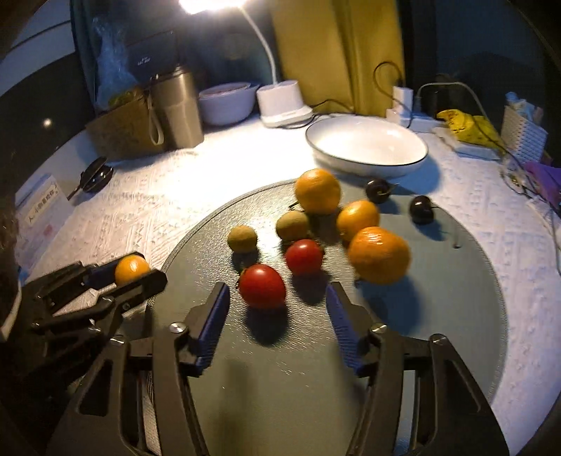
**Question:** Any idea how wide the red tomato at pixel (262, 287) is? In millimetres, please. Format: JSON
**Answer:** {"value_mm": 31}

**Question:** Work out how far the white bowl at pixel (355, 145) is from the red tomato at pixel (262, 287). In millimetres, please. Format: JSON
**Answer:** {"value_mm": 265}

